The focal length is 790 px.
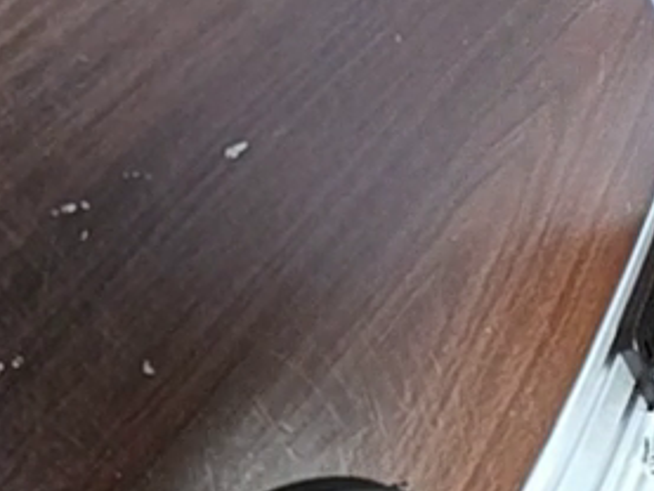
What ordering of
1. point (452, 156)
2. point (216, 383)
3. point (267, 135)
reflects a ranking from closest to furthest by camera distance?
point (216, 383) < point (267, 135) < point (452, 156)

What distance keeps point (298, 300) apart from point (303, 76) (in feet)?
0.26

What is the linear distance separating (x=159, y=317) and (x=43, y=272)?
0.04 metres

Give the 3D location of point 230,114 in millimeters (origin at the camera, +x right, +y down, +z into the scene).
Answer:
(-31, -42, 253)

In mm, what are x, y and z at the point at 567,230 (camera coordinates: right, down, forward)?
(115, -8, 370)

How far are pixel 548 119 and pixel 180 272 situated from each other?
223 millimetres

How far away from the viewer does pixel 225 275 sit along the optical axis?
24.0 centimetres

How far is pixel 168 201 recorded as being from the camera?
0.762 ft

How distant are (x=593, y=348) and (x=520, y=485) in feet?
0.28

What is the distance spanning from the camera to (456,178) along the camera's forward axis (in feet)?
1.05

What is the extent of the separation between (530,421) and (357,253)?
0.11 metres

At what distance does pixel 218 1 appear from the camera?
10.25 inches

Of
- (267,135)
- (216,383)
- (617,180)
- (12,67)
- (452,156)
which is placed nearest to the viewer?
(12,67)

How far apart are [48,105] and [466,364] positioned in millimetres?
182

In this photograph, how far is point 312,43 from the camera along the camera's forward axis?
0.932 ft

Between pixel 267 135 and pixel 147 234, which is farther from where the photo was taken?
pixel 267 135

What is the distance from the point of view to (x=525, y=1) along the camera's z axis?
0.39m

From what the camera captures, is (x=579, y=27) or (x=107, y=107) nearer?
(x=107, y=107)

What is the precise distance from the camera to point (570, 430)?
34.2 cm

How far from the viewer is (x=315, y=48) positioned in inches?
11.21

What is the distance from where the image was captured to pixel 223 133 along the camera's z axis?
0.820ft

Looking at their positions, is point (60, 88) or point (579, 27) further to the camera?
point (579, 27)

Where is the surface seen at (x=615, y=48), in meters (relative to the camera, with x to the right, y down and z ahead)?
(0.173, -0.117, 0.446)
